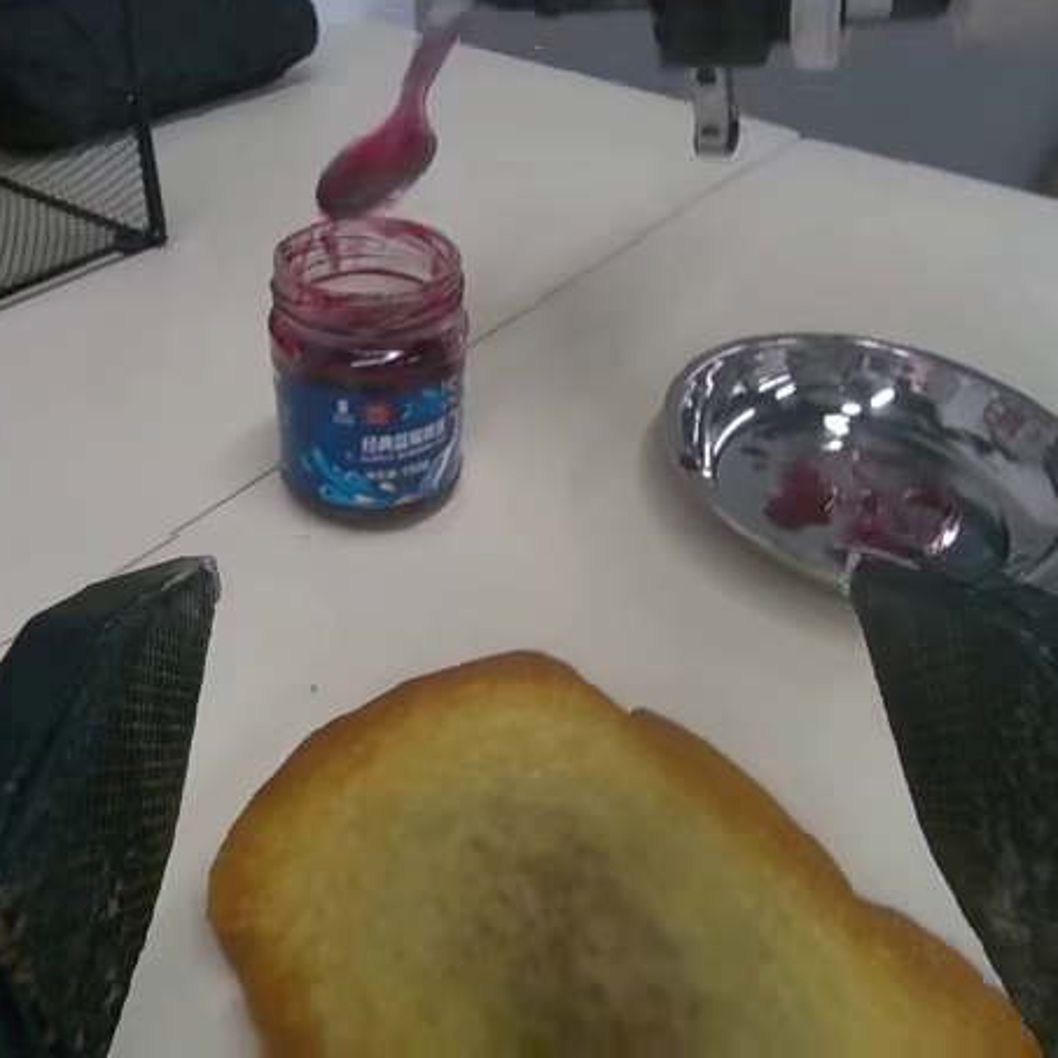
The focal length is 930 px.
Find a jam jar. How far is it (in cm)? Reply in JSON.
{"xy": [370, 323], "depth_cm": 24.3}
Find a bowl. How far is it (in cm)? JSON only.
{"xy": [837, 449], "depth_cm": 31.9}
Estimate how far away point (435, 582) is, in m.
0.270
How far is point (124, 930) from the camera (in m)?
0.074
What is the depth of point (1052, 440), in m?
0.295
